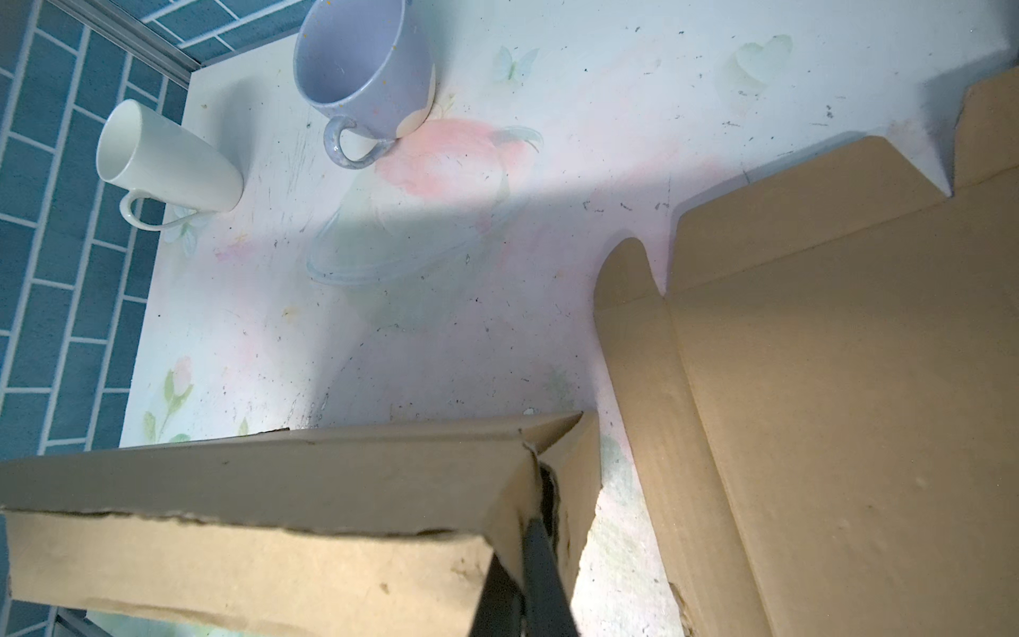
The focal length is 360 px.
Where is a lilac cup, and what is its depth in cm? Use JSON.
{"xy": [362, 56], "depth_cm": 35.2}
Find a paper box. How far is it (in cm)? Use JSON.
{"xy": [815, 375], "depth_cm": 21.6}
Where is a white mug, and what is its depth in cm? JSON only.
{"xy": [154, 160], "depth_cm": 36.2}
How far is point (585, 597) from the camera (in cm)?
24.6
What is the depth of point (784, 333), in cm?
22.4
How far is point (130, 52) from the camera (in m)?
0.52
